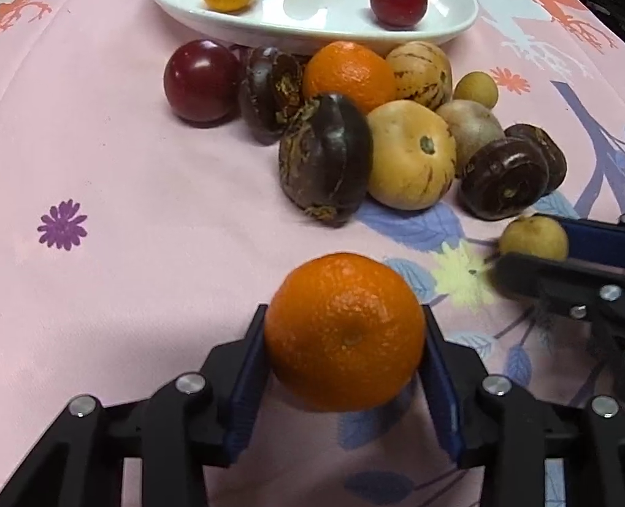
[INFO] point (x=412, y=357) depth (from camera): 3.9 in
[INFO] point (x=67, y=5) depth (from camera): 8.5 in
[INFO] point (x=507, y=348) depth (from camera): 5.3 in
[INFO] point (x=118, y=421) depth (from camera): 2.9 in
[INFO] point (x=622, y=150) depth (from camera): 8.5 in
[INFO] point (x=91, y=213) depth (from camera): 5.6 in
